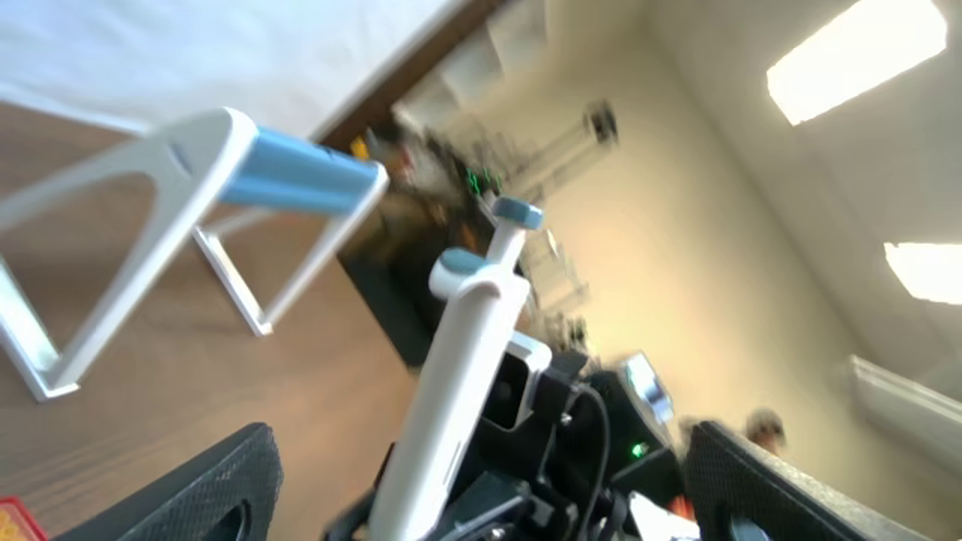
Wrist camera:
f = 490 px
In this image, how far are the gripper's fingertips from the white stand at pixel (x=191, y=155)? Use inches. Distance is 14.1 in.
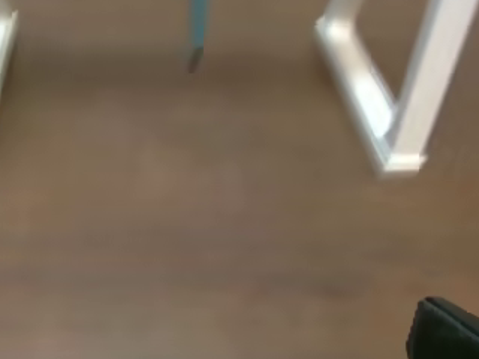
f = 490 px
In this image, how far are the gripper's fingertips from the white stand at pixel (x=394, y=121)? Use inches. Distance is 10.2 in.
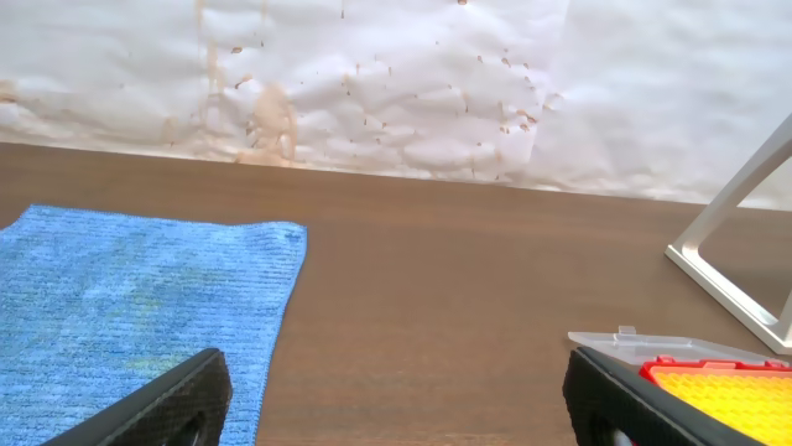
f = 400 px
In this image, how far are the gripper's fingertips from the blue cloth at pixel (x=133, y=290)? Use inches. Distance is 12.8 in.
